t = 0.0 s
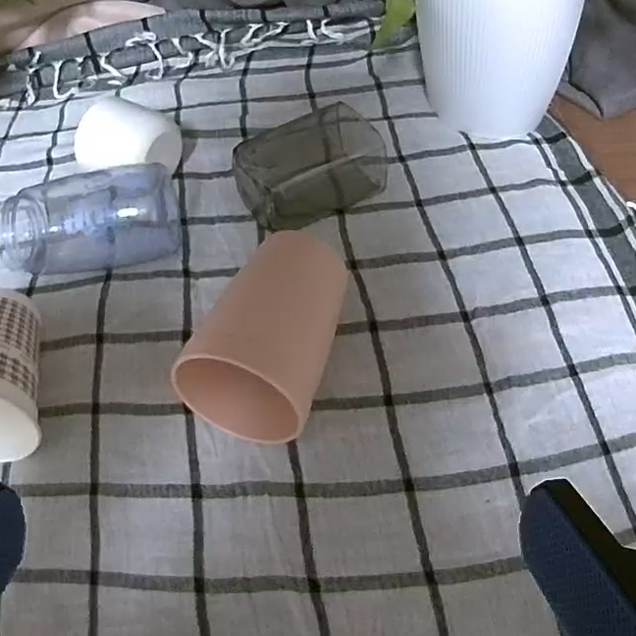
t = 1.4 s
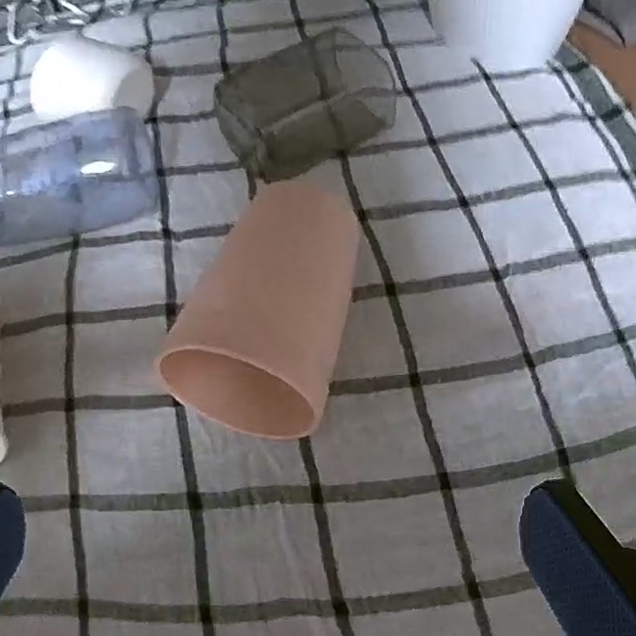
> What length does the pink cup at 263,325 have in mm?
122 mm, roughly.
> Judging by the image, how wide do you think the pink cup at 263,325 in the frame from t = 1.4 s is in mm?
I'd put it at 66 mm.
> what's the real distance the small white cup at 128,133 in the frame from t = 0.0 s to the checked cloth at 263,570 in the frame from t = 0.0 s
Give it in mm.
Around 316 mm, point to point.
